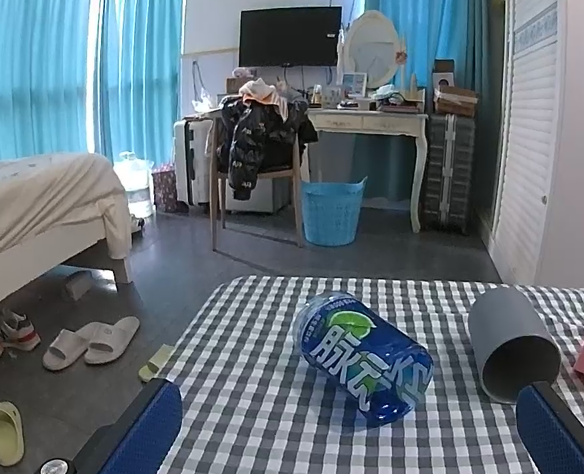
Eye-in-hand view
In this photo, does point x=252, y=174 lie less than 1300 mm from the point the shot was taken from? no
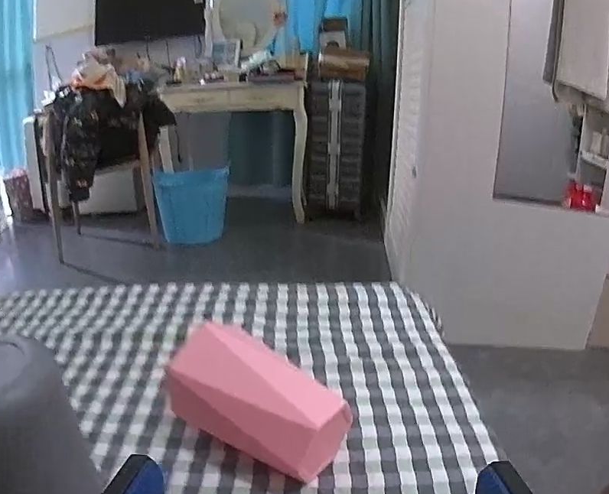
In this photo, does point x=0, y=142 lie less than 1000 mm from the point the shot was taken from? no
